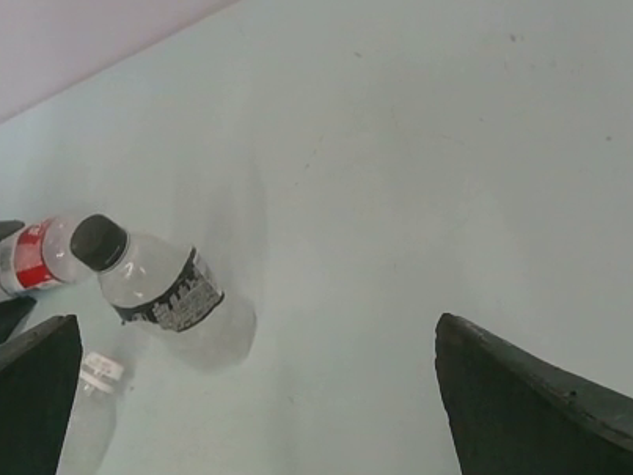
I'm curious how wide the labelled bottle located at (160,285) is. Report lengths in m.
0.06 m
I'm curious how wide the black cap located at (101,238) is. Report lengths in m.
0.03 m
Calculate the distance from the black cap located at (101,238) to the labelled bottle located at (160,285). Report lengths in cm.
5 cm
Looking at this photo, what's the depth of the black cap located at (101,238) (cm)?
35 cm
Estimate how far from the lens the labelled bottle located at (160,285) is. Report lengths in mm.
371 mm
